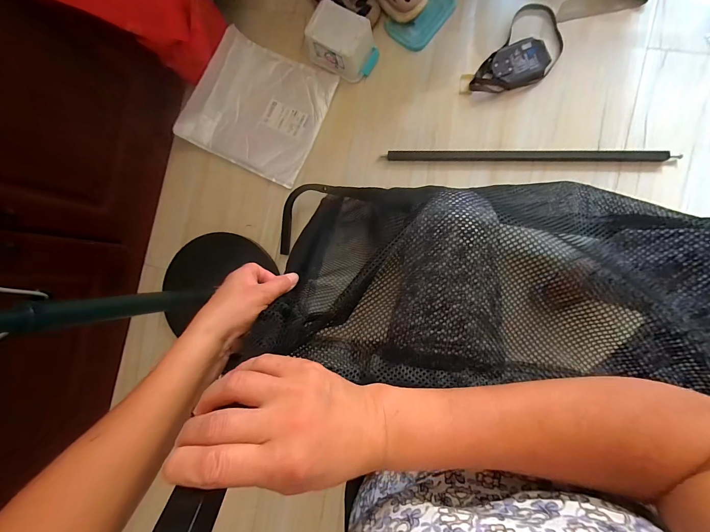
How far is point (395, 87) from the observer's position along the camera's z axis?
2.723 ft

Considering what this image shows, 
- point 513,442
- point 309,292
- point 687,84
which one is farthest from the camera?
point 687,84

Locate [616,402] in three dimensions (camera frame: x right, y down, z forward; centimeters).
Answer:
(15.9, 8.3, 19.1)

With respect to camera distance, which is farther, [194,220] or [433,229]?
[194,220]

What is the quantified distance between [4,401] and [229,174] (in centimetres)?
71.1

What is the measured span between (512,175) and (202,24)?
0.84m

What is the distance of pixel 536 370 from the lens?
32.2 cm

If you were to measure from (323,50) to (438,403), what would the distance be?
2.964 feet

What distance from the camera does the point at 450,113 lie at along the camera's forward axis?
82.0cm

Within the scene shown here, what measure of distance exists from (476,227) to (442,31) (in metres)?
0.79

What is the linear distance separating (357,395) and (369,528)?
90mm

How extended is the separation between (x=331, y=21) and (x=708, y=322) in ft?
2.96

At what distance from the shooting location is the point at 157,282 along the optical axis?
2.969 ft

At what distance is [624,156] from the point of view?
76.3 centimetres

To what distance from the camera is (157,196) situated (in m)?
0.93

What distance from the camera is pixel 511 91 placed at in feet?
2.60

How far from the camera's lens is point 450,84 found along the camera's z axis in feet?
2.67

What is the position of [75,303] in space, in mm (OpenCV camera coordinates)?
(-700, 95, 785)

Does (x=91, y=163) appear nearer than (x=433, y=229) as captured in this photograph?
No

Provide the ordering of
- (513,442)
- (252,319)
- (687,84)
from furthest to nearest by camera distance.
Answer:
1. (687,84)
2. (252,319)
3. (513,442)

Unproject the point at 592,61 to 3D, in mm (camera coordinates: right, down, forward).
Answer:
(591, -510, 779)

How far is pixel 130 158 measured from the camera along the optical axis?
32.24 inches
